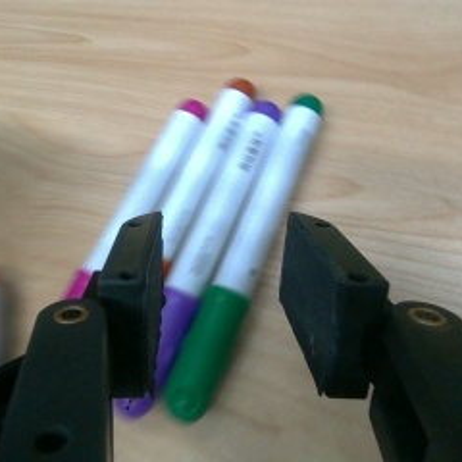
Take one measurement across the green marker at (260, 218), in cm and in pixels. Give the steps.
True size ≈ 13.4 cm
Endpoints: (179, 419), (311, 94)
Size in the image = √((311 − 179)² + (419 − 94)²) = 351 px
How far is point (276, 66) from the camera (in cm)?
19.7
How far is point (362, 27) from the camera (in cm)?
19.1
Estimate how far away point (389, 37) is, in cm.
18.5
